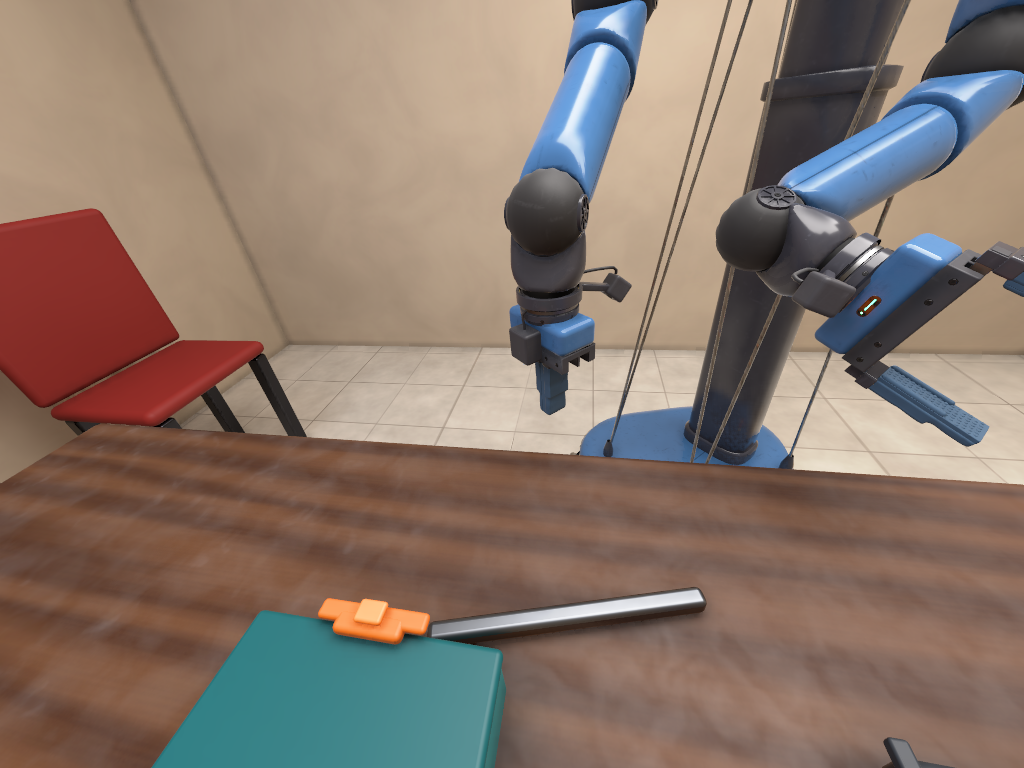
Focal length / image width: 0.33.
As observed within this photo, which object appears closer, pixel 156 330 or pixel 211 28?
pixel 156 330

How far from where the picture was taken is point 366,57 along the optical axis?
1539mm

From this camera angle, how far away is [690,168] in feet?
5.119

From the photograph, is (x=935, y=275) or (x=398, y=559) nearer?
(x=935, y=275)

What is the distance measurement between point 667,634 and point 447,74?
76.21 inches

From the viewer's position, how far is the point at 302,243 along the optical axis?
205.1 cm

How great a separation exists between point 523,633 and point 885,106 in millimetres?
2081

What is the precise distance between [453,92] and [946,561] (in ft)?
6.327

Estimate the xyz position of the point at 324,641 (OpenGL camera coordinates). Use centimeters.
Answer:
(-12.7, -17.4, -25.5)

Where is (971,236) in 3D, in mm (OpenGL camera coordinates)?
(1857, 596, -1526)

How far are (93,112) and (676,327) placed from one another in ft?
8.656

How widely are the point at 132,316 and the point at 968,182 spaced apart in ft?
10.146

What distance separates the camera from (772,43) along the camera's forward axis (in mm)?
1317

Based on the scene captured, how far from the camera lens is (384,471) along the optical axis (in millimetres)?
457

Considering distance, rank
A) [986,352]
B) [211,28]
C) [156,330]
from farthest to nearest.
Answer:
1. [986,352]
2. [211,28]
3. [156,330]

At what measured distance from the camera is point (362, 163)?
1.769m

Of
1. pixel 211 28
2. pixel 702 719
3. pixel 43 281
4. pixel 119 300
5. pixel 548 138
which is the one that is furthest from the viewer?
pixel 211 28

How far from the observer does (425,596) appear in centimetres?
32.9

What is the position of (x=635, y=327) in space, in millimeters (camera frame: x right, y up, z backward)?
(652, 298, -1991)

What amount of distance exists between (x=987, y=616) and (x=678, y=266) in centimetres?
172.3

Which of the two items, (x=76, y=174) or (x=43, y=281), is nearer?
(x=43, y=281)

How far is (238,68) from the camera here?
1.639 m

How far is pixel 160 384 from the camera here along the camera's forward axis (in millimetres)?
1178
